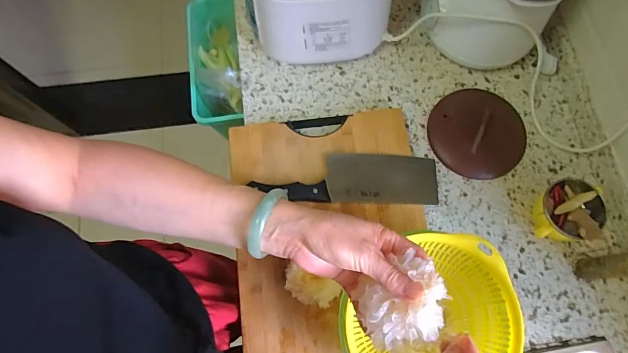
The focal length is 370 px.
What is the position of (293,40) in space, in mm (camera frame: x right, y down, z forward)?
(-30, -221, 628)

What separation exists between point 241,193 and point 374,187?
293mm

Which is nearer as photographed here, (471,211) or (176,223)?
(176,223)

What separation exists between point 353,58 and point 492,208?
35.9cm

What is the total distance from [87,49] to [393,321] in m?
2.49

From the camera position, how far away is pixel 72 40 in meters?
2.25

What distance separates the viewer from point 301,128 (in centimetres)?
64.7

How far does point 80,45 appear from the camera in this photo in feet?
7.41

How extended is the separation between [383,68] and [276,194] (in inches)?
17.21

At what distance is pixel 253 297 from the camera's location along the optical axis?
53.7 centimetres

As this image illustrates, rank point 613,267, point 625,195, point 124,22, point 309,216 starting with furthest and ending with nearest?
1. point 124,22
2. point 625,195
3. point 613,267
4. point 309,216

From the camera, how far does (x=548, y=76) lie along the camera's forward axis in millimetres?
653

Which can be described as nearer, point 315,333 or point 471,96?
point 315,333

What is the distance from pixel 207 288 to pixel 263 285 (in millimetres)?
76

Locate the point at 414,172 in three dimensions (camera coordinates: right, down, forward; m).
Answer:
(0.161, -0.006, 0.576)

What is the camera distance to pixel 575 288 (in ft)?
1.74

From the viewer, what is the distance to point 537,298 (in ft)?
1.74

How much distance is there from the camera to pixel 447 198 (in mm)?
594

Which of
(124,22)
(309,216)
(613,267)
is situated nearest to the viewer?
(309,216)

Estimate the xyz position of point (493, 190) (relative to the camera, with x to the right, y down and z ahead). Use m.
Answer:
(0.302, 0.024, 0.594)

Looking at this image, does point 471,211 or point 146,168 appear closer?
point 146,168

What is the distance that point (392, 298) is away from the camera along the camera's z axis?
31.4 centimetres

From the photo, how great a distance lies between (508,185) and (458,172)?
8.7cm
